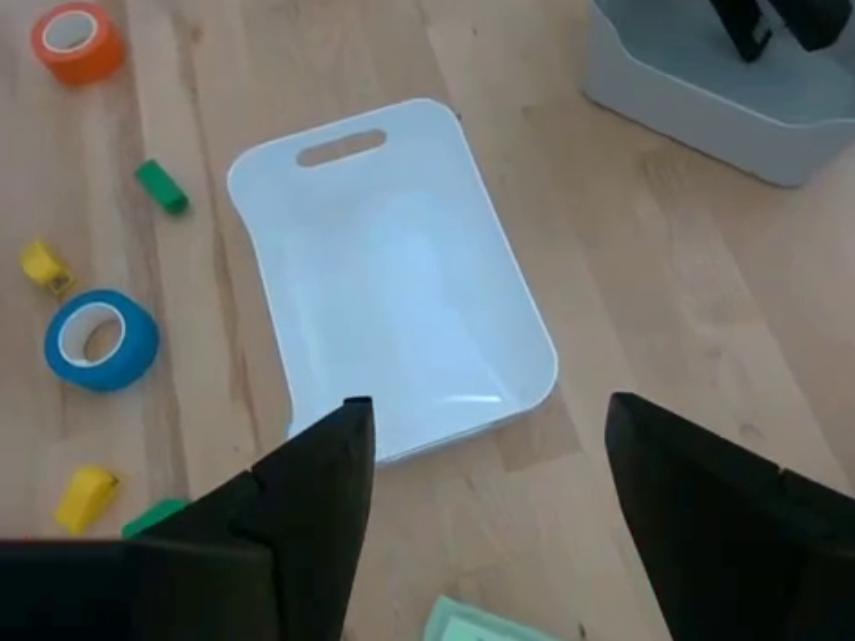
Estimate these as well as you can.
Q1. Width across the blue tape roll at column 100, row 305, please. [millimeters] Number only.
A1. 66

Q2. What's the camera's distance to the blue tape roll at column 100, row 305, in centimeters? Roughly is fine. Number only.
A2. 38

